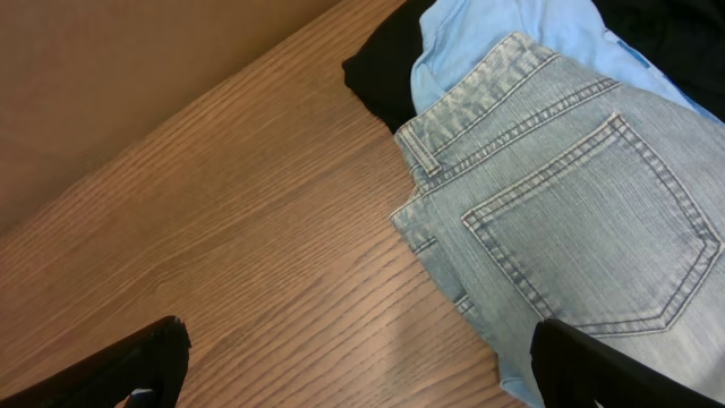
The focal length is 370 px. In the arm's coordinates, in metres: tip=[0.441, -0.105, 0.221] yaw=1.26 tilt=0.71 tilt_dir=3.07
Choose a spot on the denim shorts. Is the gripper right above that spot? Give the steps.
Denim shorts: pixel (560, 220)
Going straight down, the gripper lands at: (414, 311)
Offset right in the picture: about 0.107 m
Offset up in the picture: about 0.064 m
Picture right, in the arm's axes = (cos(yaw), sin(yaw)) = (cos(1.26), sin(1.26)) = (0.306, 0.952)
Picture up, in the arm's axes = (-sin(yaw), cos(yaw)) = (-0.952, 0.306)
Move = offset right * picture right + offset up * picture up = 0.107 * (0.306, 0.952) + 0.064 * (-0.952, 0.306) = (-0.028, 0.121) m
Target = tip + move = (0.441, -0.105) + (-0.028, 0.121) = (0.413, 0.016) m
Distance to move = sqrt((-0.028)^2 + 0.121^2) = 0.124 m
Lined up (within 0.02 m)? 0.124 >= 0.02, so no
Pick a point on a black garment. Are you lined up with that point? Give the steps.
Black garment: pixel (673, 28)
Going straight down, the gripper lands at: (414, 311)
Offset right in the picture: about 0.222 m
Offset up in the picture: about 0.227 m
Picture right, in the arm's axes = (cos(yaw), sin(yaw)) = (cos(1.26), sin(1.26)) = (0.306, 0.952)
Picture up, in the arm's axes = (-sin(yaw), cos(yaw)) = (-0.952, 0.306)
Move = offset right * picture right + offset up * picture up = 0.222 * (0.306, 0.952) + 0.227 * (-0.952, 0.306) = (-0.148, 0.281) m
Target = tip + move = (0.441, -0.105) + (-0.148, 0.281) = (0.293, 0.176) m
Distance to move = sqrt((-0.148)^2 + 0.281^2) = 0.318 m
Lined up (within 0.02 m)? 0.318 >= 0.02, so no
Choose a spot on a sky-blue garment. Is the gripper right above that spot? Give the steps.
Sky-blue garment: pixel (465, 24)
Going straight down, the gripper lands at: (414, 311)
Offset right in the picture: about 0.055 m
Offset up in the picture: about 0.238 m
Picture right, in the arm's axes = (cos(yaw), sin(yaw)) = (cos(1.26), sin(1.26)) = (0.306, 0.952)
Picture up, in the arm's axes = (-sin(yaw), cos(yaw)) = (-0.952, 0.306)
Move = offset right * picture right + offset up * picture up = 0.055 * (0.306, 0.952) + 0.238 * (-0.952, 0.306) = (-0.210, 0.125) m
Target = tip + move = (0.441, -0.105) + (-0.210, 0.125) = (0.231, 0.020) m
Distance to move = sqrt((-0.210)^2 + 0.125^2) = 0.244 m
Lined up (within 0.02 m)? 0.244 >= 0.02, so no
